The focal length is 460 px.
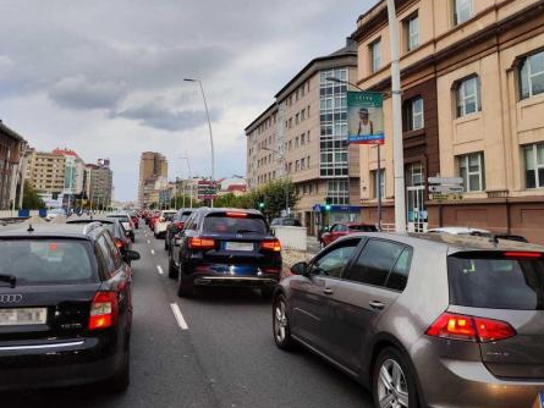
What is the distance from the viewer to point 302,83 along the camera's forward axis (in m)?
61.5

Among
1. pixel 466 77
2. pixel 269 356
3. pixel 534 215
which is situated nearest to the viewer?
pixel 269 356

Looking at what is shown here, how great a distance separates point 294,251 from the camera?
22.4 meters

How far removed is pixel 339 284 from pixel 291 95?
64283mm

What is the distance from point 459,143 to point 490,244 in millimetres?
20579

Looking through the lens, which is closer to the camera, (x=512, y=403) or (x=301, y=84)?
(x=512, y=403)

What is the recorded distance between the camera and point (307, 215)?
5977 centimetres

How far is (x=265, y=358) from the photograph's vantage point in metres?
5.28

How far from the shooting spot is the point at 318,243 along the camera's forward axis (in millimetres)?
34700

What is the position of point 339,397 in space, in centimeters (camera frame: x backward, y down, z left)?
(-416, 175, -60)

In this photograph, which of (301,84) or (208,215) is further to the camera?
(301,84)

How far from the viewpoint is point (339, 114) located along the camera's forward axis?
182 feet

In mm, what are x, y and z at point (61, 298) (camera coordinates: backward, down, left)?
(-3479, 737, 1636)

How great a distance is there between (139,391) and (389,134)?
2520 centimetres

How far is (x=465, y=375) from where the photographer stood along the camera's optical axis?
2880 mm

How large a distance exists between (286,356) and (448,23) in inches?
891

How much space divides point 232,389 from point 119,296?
1.38 metres

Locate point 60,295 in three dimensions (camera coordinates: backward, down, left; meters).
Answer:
(-3.50, 0.71, 1.65)

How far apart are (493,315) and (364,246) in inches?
61.7

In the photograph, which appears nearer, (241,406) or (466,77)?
(241,406)

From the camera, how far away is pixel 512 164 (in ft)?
64.9

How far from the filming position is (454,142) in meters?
22.8

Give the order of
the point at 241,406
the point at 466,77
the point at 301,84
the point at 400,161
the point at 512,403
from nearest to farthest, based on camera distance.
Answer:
the point at 512,403 → the point at 241,406 → the point at 400,161 → the point at 466,77 → the point at 301,84
